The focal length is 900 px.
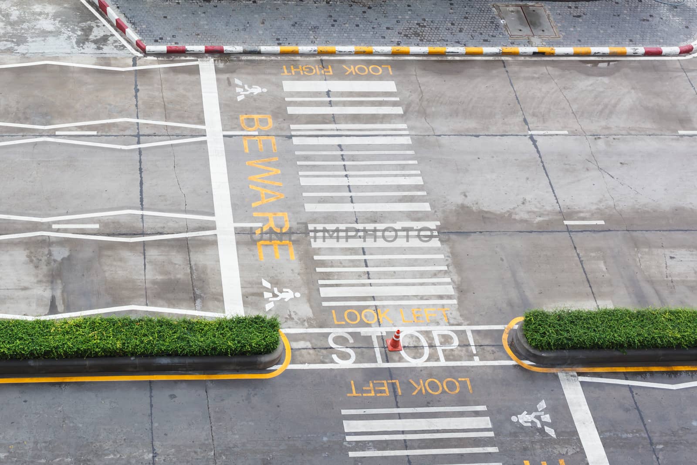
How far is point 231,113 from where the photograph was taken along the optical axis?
2239 cm

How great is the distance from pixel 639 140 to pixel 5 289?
15781 mm

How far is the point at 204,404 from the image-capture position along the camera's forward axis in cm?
1667

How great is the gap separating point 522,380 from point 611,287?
3523mm

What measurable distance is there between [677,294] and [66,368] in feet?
42.5

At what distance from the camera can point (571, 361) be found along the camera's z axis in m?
17.9

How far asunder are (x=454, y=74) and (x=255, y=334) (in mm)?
10794

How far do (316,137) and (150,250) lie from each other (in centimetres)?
530

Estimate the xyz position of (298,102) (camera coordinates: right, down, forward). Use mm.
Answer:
(-1288, -3323, 22922)

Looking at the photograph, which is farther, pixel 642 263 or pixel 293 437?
pixel 642 263

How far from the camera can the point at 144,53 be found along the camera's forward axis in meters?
23.8

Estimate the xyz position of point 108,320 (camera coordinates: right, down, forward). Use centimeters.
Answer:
(-454, 166, 1694)

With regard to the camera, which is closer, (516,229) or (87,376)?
(87,376)

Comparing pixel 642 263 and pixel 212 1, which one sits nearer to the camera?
pixel 642 263

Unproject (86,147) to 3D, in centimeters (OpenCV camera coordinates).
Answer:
(-618, -201, 2112)

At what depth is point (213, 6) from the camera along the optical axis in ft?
83.4

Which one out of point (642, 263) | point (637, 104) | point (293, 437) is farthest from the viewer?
point (637, 104)

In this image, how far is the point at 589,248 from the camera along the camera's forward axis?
20.4 m

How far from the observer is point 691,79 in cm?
2536

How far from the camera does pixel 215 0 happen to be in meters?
25.6

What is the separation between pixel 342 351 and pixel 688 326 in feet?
23.1

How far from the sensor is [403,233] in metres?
20.2

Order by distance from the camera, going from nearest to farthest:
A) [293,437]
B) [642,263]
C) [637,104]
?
[293,437], [642,263], [637,104]
